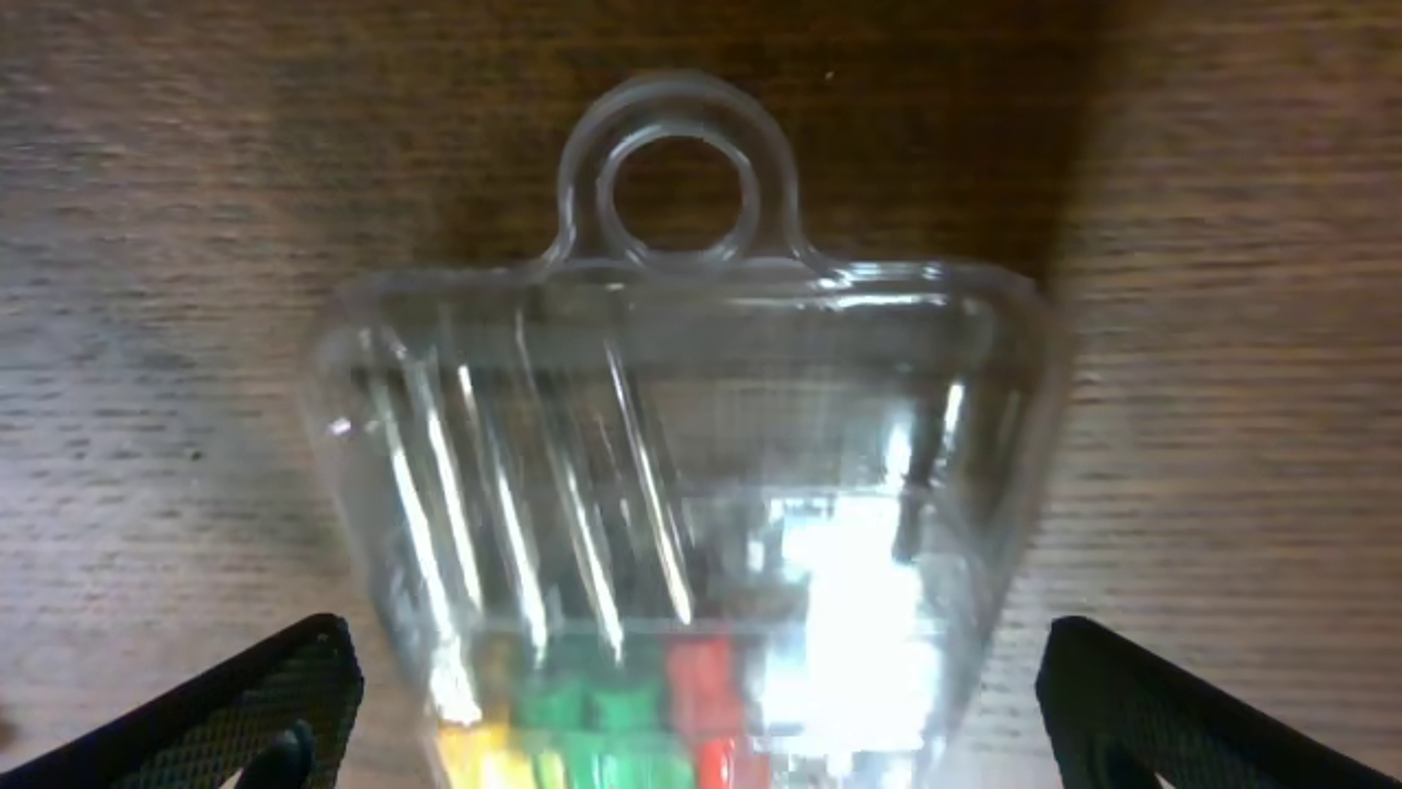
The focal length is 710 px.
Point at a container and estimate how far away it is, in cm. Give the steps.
Location: (684, 456)
Opposite edges: (312, 431), (1050, 431)
Apparent size = 1050 − 312 = 738 px
Physical size ≈ 9.5 cm
Distance = focal length × physical size / apparent size = 710 × 9.5 / 738 = 9.1 cm
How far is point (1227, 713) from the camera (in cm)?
6.6
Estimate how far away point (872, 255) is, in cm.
7.8
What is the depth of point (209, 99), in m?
0.07
